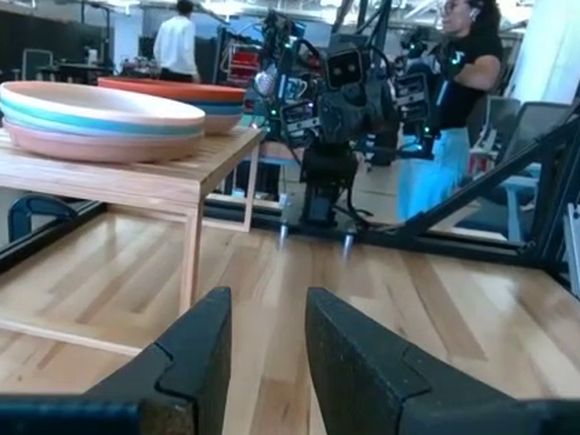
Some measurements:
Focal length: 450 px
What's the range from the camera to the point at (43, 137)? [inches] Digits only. 13.2
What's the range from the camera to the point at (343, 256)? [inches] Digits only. 27.4
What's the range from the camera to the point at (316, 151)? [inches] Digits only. 28.2
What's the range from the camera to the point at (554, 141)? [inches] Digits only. 28.5
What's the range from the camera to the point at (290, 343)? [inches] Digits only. 17.5
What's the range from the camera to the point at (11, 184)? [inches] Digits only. 13.7
